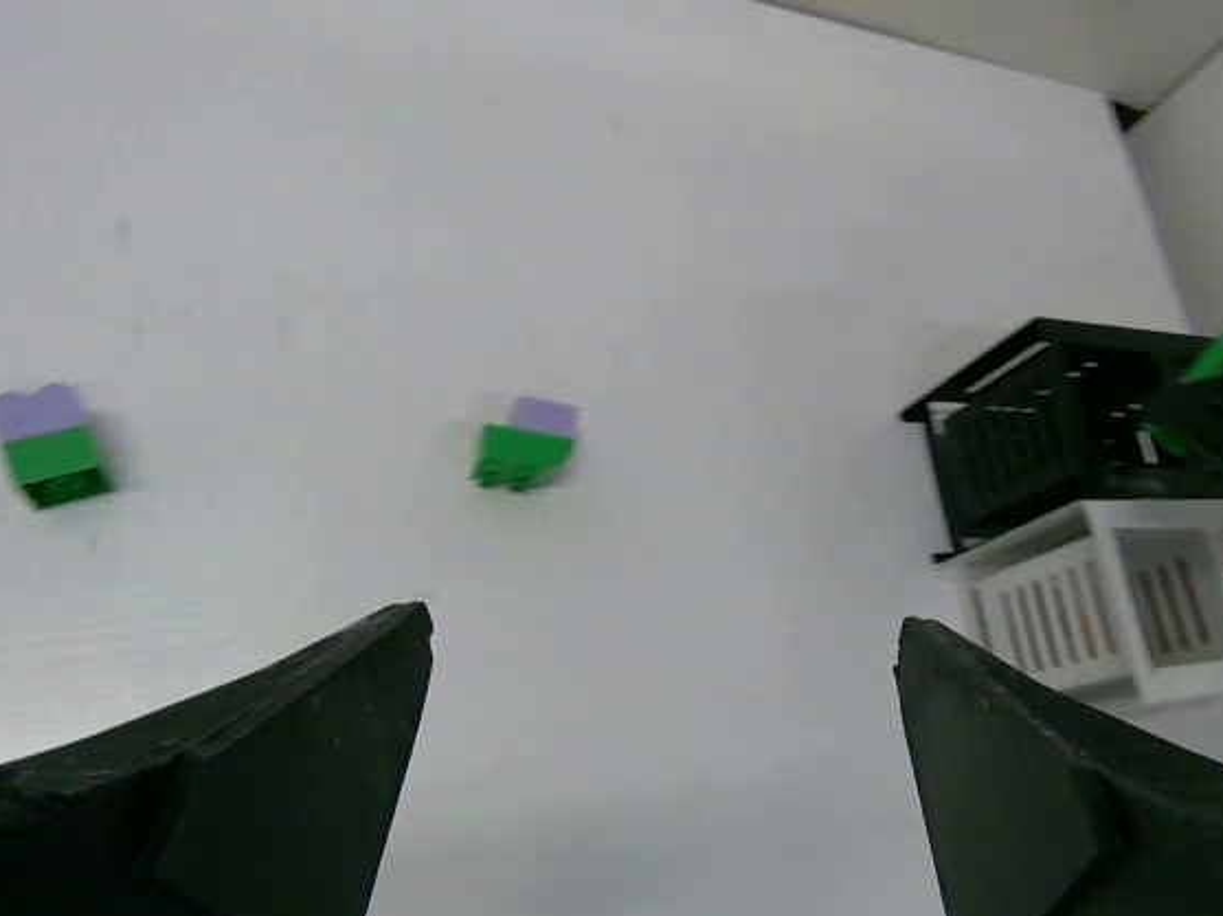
Prompt: Stitching this image onto the left end of a panorama, would the black bin seen at x=1033, y=429 sit nearer the stitch line than the far edge?
Response: yes

Prompt: Using clock directions with 12 straight ahead, is the black bin seen at x=1033, y=429 nearer 3 o'clock or 9 o'clock for someone in front of the camera facing it?
Response: 9 o'clock

